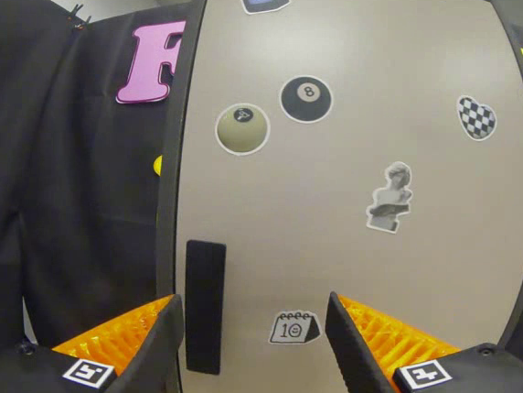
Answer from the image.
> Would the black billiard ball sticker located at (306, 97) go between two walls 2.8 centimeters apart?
no
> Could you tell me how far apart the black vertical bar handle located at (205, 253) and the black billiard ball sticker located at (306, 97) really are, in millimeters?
170
